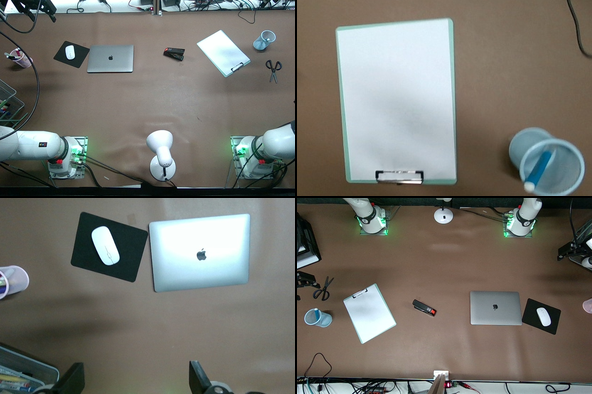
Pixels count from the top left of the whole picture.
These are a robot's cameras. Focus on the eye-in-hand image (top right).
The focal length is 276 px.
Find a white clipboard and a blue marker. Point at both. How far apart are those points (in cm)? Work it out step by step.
White clipboard: pixel (397, 97), depth ≈ 52.4 cm
Blue marker: pixel (539, 170), depth ≈ 41.9 cm
Offset in the image plane ≈ 24.9 cm
Depth offset = 52.4 − 41.9 = 10.5 cm
Distance = √(offset in the image plane² + depth offset²) = √(24.9² + 10.5²) = 27.0 cm
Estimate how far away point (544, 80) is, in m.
0.480
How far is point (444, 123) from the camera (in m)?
0.515
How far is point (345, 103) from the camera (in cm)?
54.3
